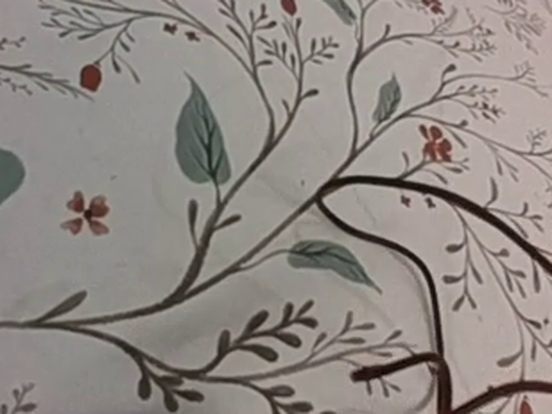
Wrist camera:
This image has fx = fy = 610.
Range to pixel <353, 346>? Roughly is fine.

Roughly 14 centimeters

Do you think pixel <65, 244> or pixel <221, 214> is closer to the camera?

Pixel <65, 244>

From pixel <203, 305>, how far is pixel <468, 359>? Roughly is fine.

Roughly 8 centimeters

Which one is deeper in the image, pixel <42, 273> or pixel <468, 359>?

Pixel <468, 359>

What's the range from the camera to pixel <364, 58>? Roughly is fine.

Roughly 21 centimeters

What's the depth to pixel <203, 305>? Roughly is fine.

Roughly 13 centimeters

